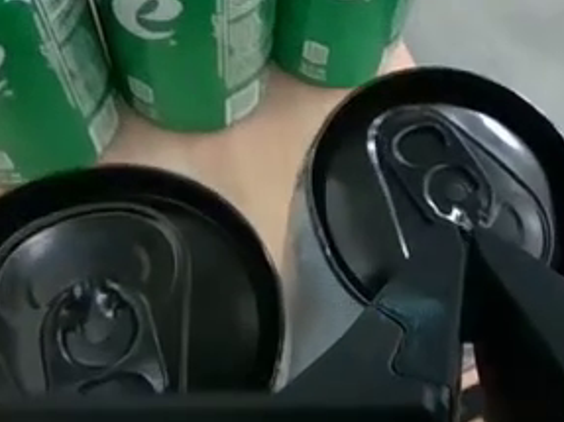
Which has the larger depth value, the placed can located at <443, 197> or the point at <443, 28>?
point at <443, 28>
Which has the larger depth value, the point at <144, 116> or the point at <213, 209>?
point at <144, 116>
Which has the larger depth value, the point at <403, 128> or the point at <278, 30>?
point at <278, 30>
